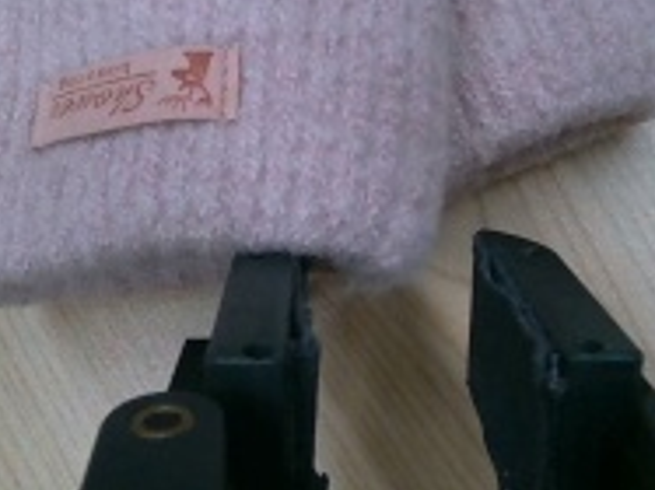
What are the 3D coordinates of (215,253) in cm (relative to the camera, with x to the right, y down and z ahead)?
(-1.5, 0.1, 10.0)

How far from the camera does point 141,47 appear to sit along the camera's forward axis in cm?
10.8

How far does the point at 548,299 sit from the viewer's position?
83 mm

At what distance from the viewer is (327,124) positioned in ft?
0.338

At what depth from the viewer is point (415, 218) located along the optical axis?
0.104 m

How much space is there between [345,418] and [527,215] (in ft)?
0.148

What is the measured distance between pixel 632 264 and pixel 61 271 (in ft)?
0.293

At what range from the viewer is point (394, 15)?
106mm

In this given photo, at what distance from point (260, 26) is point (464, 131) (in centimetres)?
3.4

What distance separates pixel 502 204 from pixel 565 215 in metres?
0.010

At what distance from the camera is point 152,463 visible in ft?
0.206

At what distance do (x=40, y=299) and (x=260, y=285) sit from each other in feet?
0.159

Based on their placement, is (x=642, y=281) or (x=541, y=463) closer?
(x=541, y=463)

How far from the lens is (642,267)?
12.4 cm

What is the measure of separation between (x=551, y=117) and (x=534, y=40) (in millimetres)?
12

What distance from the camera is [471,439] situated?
0.123m

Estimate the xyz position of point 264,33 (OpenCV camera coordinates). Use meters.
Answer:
(-0.009, -0.030, 0.106)

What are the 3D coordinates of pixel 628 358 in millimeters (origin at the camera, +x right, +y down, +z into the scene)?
(28, 11, 72)

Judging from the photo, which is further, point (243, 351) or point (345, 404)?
point (345, 404)

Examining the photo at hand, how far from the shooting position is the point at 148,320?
12.8cm

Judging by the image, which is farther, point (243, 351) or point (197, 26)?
point (197, 26)

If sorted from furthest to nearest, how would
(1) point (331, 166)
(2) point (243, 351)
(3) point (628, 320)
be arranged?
(3) point (628, 320)
(1) point (331, 166)
(2) point (243, 351)

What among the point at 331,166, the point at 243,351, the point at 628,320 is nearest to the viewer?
the point at 243,351
